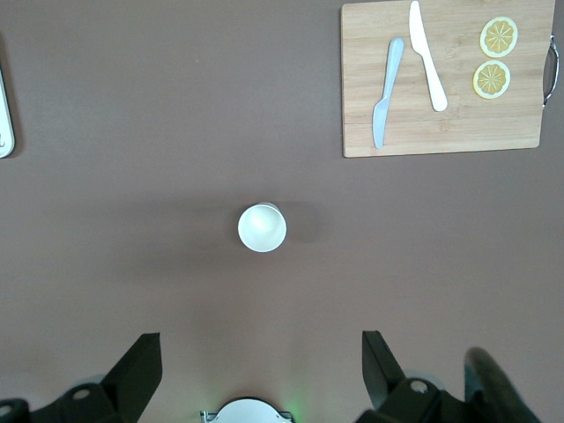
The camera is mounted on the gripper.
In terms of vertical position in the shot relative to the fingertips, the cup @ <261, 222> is further up.
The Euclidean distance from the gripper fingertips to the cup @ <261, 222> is 16.7in.
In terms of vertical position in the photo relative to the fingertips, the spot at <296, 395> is further down.
